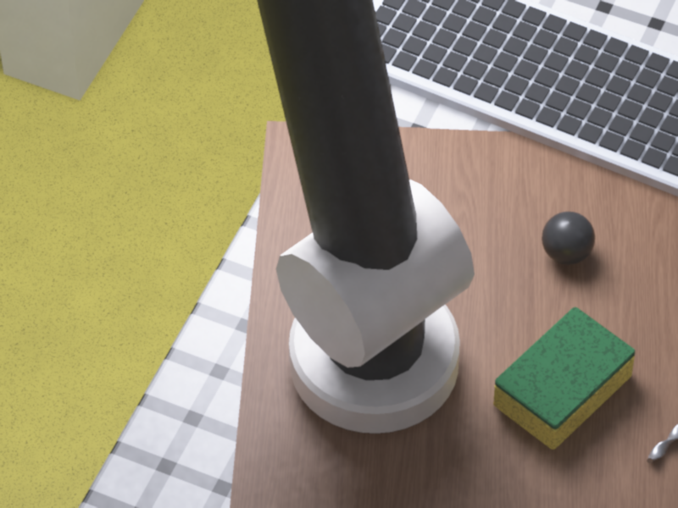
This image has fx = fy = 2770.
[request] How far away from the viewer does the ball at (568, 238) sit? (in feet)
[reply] 7.2 feet
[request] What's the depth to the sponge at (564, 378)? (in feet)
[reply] 7.0 feet
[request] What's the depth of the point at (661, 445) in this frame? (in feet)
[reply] 6.9 feet
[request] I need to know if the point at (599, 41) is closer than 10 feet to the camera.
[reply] yes
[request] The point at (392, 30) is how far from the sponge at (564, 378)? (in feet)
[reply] 1.3 feet
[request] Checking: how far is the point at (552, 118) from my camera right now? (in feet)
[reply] 7.5 feet
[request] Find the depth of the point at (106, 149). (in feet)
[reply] 11.1 feet
